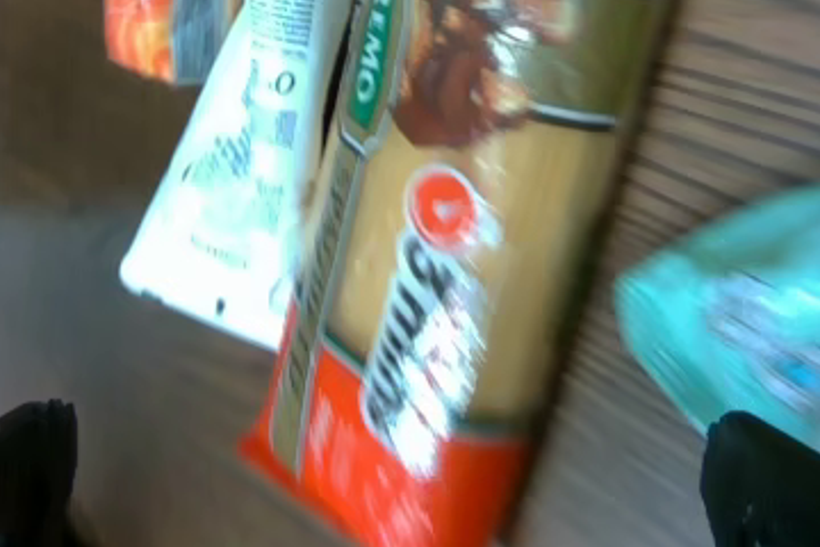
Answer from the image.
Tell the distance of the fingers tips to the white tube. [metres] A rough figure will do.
Around 0.15 metres to the white tube.
